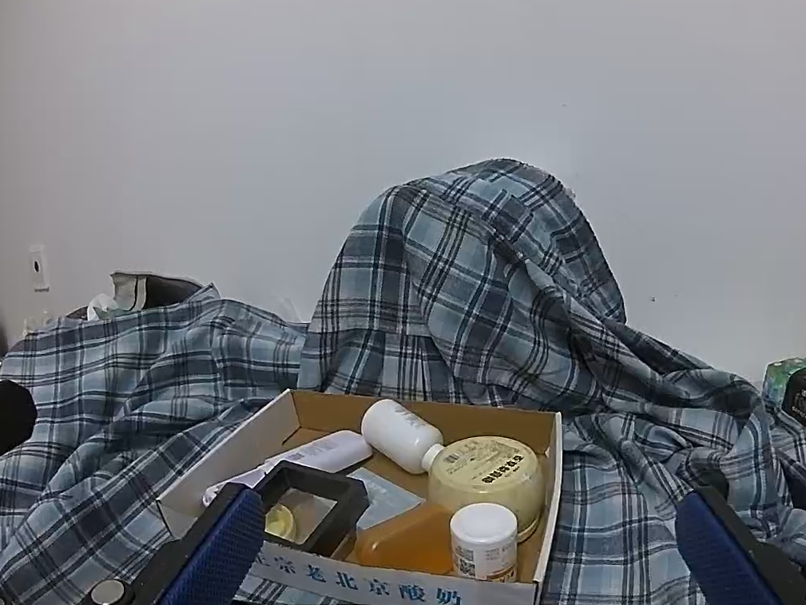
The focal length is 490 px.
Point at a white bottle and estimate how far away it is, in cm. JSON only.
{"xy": [402, 436], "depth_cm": 36.0}
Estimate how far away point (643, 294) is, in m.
0.52
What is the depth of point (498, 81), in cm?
47.6
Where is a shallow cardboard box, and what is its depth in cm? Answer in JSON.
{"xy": [388, 592], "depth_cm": 23.1}
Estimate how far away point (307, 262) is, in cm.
59.7
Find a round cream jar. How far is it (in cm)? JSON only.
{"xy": [490, 477], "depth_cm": 28.3}
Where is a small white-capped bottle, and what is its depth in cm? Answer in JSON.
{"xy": [483, 541], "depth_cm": 21.8}
